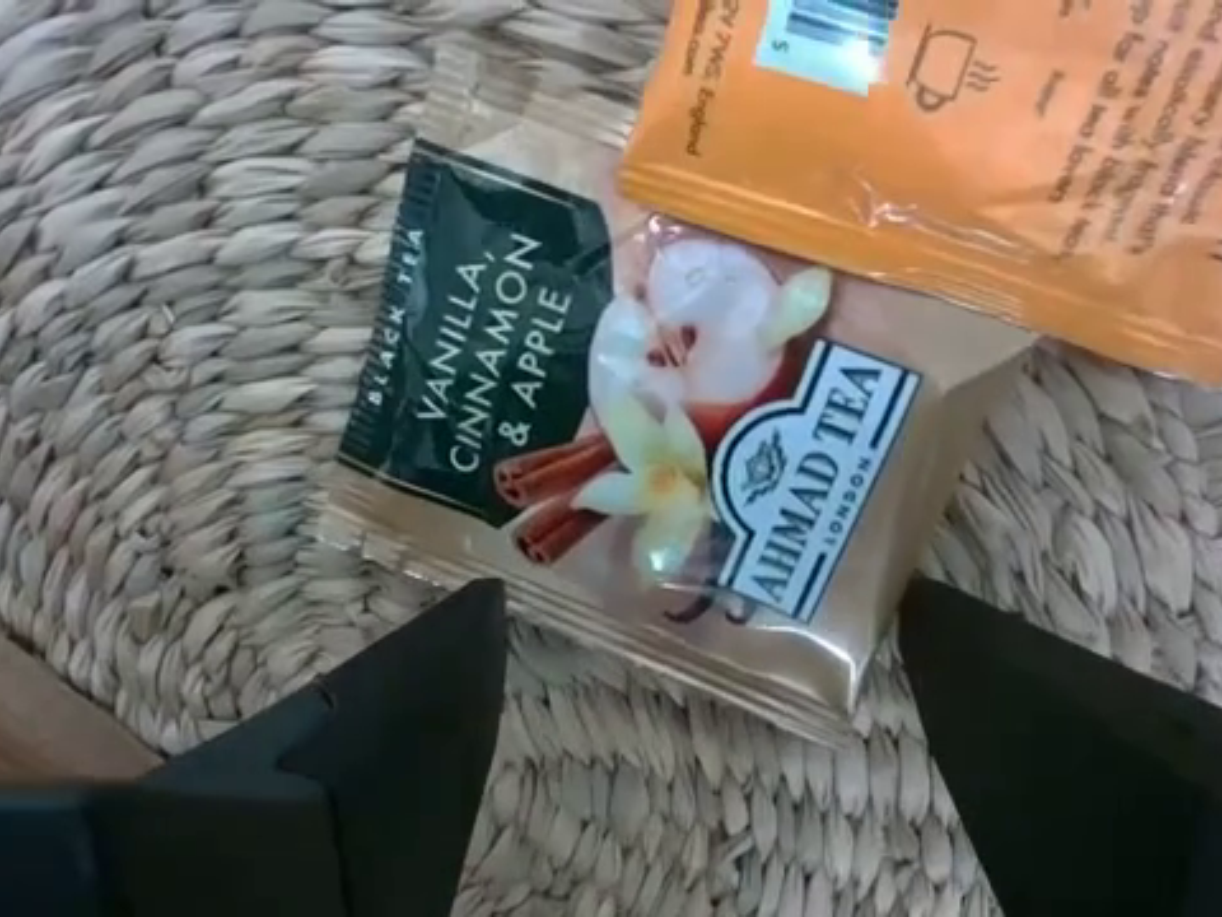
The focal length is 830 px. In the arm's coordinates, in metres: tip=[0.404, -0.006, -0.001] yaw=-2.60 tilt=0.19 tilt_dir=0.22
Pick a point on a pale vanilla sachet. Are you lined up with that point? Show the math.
Pale vanilla sachet: pixel (665, 421)
Where the gripper would land: (705, 603)
Error right in the image ≈ -0.005 m
Error up in the image ≈ 0.026 m
Image right, in the arm's axes = (cos(yaw), sin(yaw)) = (cos(-2.60), sin(-2.60)) = (-0.857, -0.516)
Image up, in the arm's axes = (-sin(yaw), cos(yaw)) = (0.516, -0.857)
Move = error right · image right + error up · image up = -0.005 · (-0.857, -0.516) + 0.026 · (0.516, -0.857) = (0.018, -0.020) m
Target = tip + move = (0.404, -0.006) + (0.018, -0.020) = (0.422, -0.026) m
Distance to move = √(0.018² + (-0.020)²) = 0.027 m
Lined up (within 0.02 m)? 0.027 ≥ 0.02, so no
